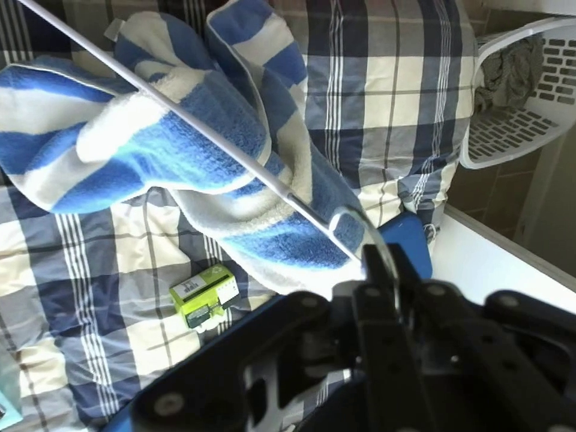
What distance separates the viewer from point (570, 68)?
1.657 meters

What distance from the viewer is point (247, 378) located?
0.309 ft

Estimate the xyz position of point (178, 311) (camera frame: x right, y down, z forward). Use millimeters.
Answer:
(-236, 206, 959)

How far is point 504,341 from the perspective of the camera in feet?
0.312

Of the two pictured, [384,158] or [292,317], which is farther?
[384,158]

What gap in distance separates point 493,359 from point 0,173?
33.76 inches

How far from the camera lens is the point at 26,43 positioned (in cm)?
70.5

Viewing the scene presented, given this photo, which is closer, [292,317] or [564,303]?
[292,317]

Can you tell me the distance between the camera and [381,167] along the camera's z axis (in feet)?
3.718

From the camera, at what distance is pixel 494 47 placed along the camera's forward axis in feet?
4.363

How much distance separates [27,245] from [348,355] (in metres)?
0.855

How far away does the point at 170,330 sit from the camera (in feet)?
3.436

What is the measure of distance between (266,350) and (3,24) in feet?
2.598

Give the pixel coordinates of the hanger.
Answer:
[228,149]

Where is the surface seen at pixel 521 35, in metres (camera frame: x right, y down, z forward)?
(0.724, -0.560, 1.346)

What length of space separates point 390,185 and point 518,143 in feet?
2.324

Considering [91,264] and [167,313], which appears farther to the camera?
[167,313]

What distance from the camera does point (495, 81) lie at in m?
1.670
